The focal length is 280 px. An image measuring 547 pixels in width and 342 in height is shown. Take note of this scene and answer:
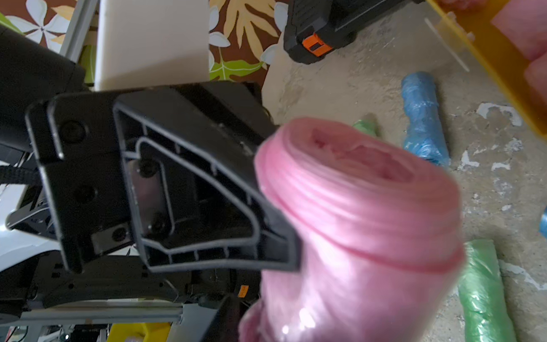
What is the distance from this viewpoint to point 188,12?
4.58 inches

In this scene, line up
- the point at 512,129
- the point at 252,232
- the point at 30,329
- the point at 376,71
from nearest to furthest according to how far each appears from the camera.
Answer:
the point at 252,232
the point at 512,129
the point at 376,71
the point at 30,329

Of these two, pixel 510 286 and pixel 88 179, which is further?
pixel 510 286

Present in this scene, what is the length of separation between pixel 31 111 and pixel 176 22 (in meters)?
0.060

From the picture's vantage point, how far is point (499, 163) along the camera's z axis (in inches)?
11.30

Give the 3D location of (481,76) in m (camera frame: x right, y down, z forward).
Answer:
(0.240, -0.102, 0.316)

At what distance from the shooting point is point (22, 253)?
0.260m

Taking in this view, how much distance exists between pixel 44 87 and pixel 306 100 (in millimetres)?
473

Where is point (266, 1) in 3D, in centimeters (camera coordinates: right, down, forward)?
(-1.8, -43.1, 74.0)

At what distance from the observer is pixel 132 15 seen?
0.107 m

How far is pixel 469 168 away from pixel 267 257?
0.317 metres

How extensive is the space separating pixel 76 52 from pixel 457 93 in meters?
0.657

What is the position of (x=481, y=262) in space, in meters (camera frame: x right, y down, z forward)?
(0.188, 0.076, 0.259)

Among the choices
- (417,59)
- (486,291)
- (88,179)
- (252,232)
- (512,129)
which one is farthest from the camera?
(417,59)

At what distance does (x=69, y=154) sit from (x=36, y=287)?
37.2cm

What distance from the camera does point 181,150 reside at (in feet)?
0.295

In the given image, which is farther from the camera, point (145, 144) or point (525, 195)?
point (525, 195)

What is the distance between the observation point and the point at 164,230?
0.367ft

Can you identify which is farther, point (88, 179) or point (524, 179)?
point (524, 179)

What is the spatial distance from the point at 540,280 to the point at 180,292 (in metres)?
0.420

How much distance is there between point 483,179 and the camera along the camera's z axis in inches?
11.66

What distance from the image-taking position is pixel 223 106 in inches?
4.39

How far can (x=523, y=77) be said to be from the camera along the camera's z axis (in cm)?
14.8
